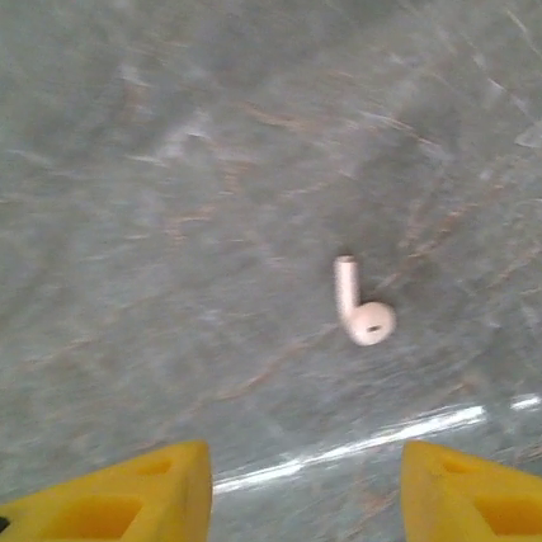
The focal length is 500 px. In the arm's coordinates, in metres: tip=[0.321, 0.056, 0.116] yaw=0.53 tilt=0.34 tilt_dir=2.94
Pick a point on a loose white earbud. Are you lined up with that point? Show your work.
Loose white earbud: at (361, 310)
Going straight down, the gripper lands at: (369, 319)
Error right in the picture ≈ -0.004 m
Error up in the picture ≈ 0.003 m
Picture right, in the arm's axes = (cos(yaw), sin(yaw)) = (cos(0.53), sin(0.53)) = (0.863, 0.506)
Picture up, in the arm's axes = (-sin(yaw), cos(yaw)) = (-0.506, 0.863)
Move = error right · picture right + error up · picture up = -0.004 · (0.863, 0.506) + 0.003 · (-0.506, 0.863) = (-0.005, 0.001) m
New position = tip + move = (0.321, 0.056) + (-0.005, 0.001) = (0.316, 0.057) m
Length of the move = √((-0.005)² + 0.001²) = 0.005 m
Lined up (within 0.02 m)? 0.005 < 0.02, so yes
